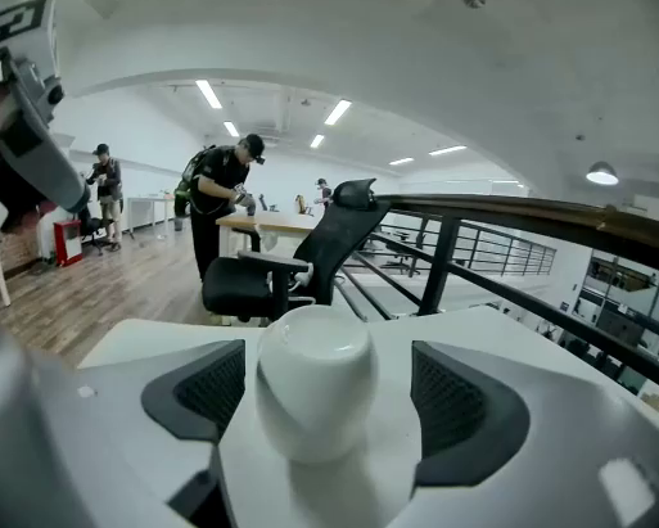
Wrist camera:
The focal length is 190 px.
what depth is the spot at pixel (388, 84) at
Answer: The spot at pixel (388, 84) is at a depth of 1.573 metres.
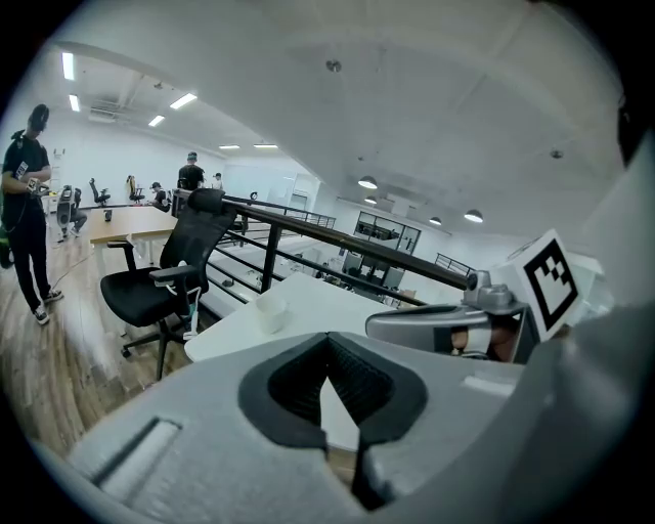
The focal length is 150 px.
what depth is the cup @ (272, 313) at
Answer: The cup @ (272, 313) is at a depth of 0.351 metres.
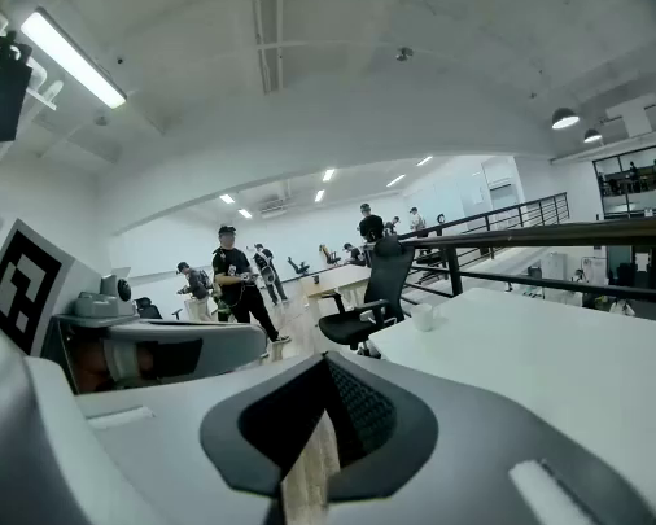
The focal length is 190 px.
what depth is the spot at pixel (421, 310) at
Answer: The spot at pixel (421, 310) is at a depth of 0.662 metres.
